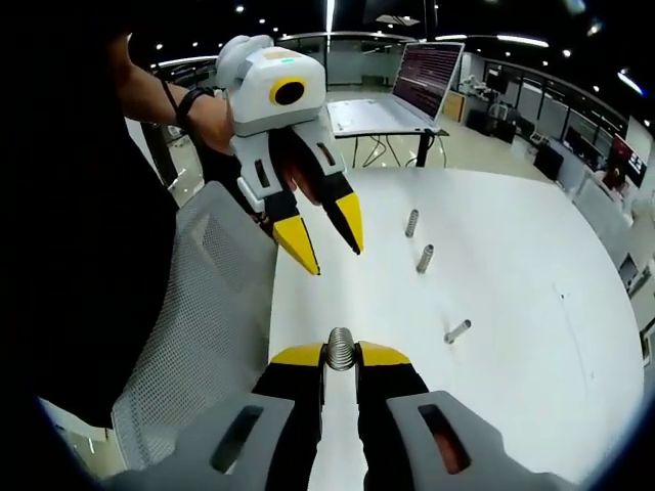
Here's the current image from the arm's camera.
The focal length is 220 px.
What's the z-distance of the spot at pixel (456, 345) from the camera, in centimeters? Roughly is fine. 25 centimeters
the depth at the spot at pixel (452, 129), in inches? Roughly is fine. 130 inches
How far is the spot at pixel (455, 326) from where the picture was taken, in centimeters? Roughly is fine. 27 centimeters
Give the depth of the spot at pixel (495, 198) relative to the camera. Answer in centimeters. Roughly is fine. 48 centimeters
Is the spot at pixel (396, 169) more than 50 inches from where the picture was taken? no
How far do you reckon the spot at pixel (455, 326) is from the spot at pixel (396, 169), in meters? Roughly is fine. 0.46 meters
